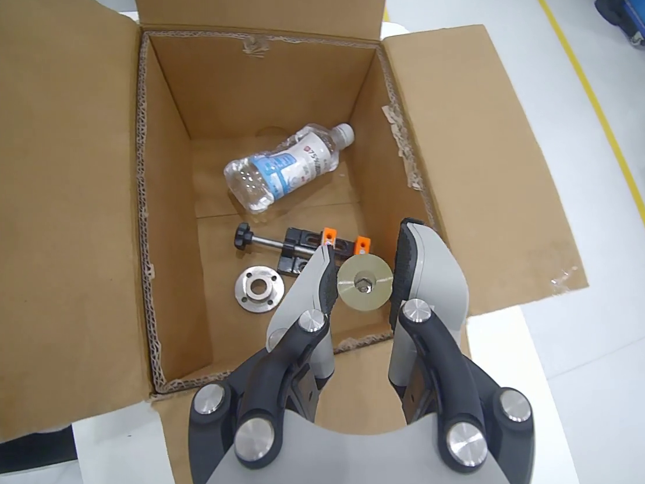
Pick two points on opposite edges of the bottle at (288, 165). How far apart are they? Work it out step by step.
Actual span ≈ 17.4 cm
Opposite edges: (232, 193), (353, 135)
Span in pixels = √((353 - 232)² + (193 - 135)²) = 134 px
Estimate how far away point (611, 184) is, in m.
1.64
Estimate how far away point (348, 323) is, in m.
0.36
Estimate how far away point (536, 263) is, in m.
0.24
